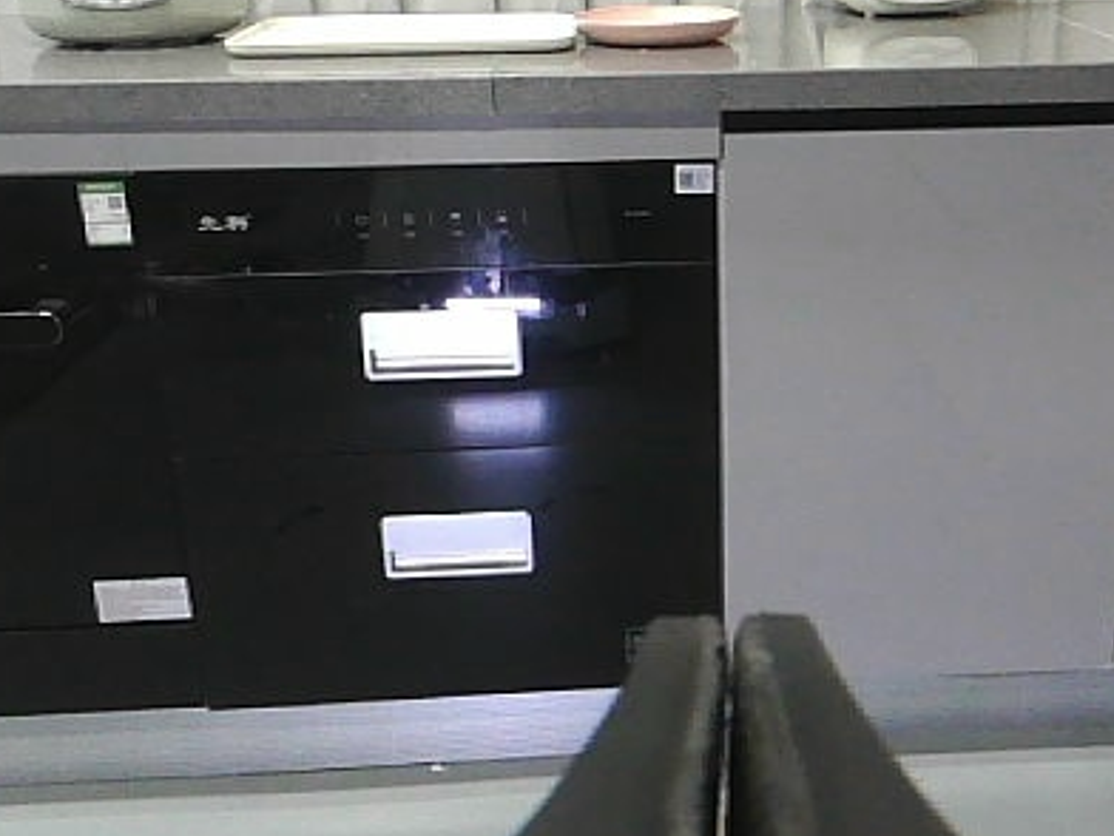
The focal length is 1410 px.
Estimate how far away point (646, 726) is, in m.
0.095
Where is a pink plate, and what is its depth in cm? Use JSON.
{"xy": [629, 27], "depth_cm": 155.7}
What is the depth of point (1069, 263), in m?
1.504
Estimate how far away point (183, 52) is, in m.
1.558
